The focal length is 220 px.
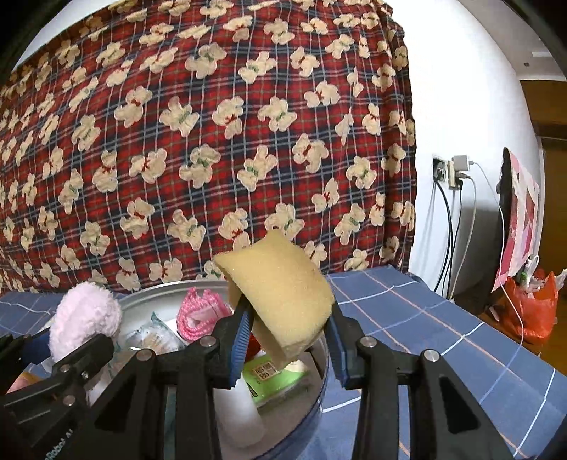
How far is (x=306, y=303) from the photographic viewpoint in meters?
0.100

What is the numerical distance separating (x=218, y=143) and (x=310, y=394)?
387 millimetres

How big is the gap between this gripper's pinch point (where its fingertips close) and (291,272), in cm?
3.0

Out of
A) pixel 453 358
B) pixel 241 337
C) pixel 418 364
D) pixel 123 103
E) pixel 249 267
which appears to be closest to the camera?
pixel 418 364

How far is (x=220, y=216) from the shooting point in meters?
0.384

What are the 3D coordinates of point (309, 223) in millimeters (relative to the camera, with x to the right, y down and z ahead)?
(47, -40, 428)

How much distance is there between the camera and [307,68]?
0.344 metres

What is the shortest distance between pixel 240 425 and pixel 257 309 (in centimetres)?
10.1

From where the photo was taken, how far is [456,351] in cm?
19.6

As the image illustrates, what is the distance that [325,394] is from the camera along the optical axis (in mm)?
179

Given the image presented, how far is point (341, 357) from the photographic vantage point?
0.071m

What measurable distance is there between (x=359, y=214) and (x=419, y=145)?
30.0cm

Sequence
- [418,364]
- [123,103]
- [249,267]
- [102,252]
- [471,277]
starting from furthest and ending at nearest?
[471,277] → [102,252] → [123,103] → [249,267] → [418,364]

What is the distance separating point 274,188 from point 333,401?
13.80 inches

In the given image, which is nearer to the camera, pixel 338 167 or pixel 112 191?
pixel 112 191

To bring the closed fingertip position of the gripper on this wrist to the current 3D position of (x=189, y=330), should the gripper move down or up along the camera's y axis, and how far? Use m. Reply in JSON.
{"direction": "down", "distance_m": 0.038}

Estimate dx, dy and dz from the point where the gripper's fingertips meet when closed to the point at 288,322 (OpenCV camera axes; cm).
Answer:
(0.0, -0.1, -3.5)

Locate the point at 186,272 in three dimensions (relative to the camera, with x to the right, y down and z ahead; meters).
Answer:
(-0.195, 0.056, 0.393)

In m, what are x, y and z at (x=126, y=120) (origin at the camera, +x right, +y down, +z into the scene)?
(-0.280, -0.217, 0.259)

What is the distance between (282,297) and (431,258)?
26.09 inches

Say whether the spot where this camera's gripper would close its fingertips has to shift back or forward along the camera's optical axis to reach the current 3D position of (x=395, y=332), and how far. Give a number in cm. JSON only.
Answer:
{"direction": "forward", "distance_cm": 13.7}

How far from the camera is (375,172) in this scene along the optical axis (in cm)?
44.0

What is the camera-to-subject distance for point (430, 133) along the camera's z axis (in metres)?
0.481

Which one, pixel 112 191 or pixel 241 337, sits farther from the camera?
pixel 112 191

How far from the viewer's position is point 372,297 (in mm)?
370

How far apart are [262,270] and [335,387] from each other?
0.169 metres
